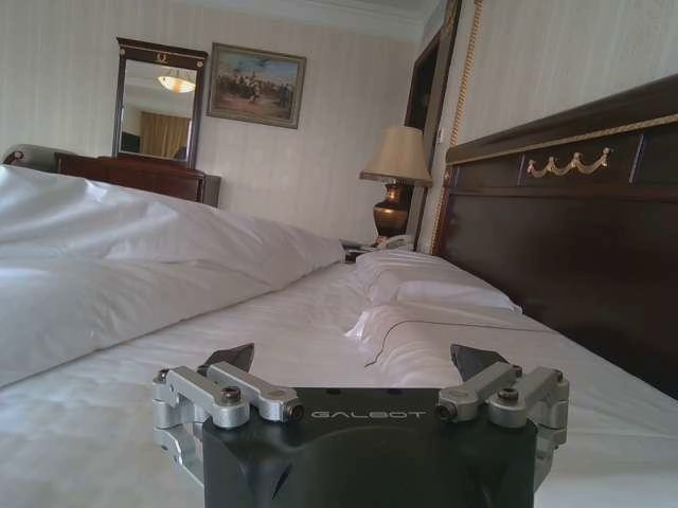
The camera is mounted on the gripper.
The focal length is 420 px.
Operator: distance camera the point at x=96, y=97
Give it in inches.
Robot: 139.1 in
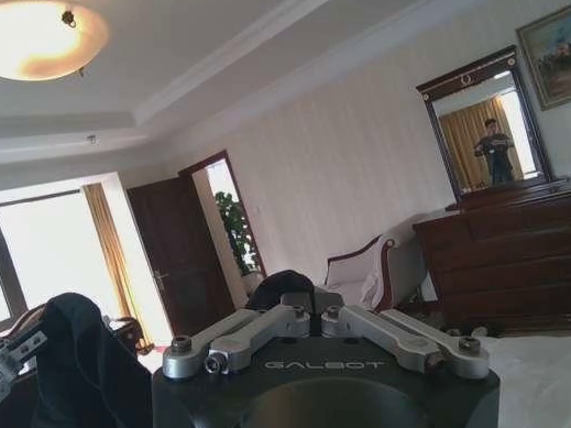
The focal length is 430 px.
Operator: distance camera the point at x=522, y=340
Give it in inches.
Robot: 59.5 in
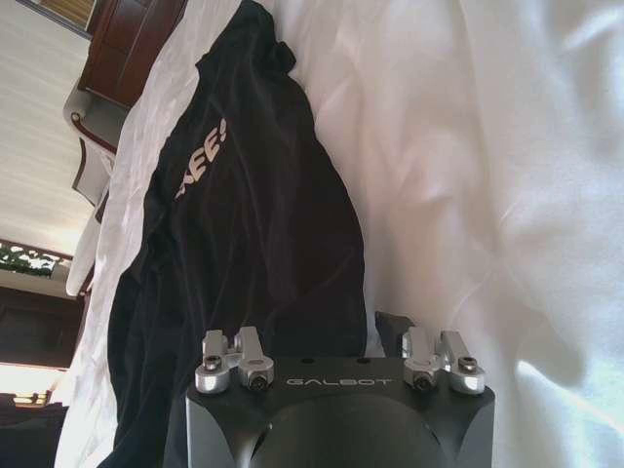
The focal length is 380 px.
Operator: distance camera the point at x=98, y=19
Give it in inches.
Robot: 113.3 in
